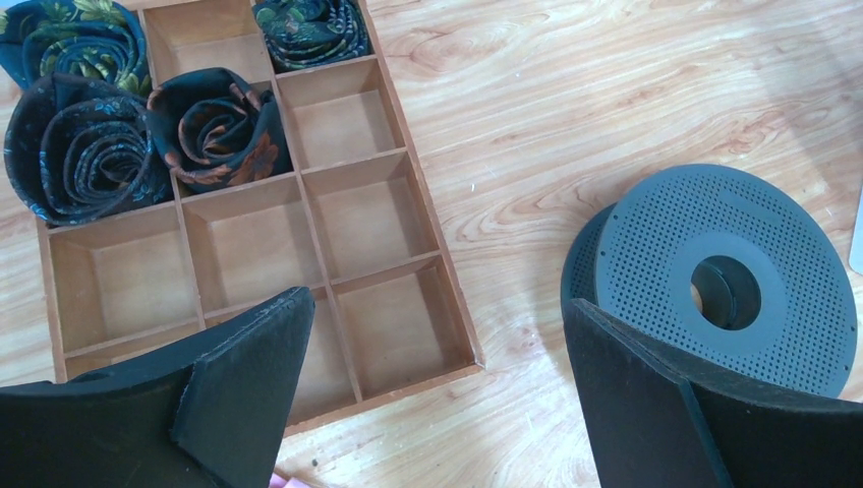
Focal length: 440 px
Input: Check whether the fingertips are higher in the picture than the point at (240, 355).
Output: yes
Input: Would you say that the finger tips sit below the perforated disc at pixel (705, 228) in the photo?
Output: yes
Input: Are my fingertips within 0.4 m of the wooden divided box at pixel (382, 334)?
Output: yes
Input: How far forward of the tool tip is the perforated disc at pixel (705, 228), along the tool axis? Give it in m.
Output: 0.143 m
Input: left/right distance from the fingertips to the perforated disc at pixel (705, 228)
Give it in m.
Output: 0.197 m right
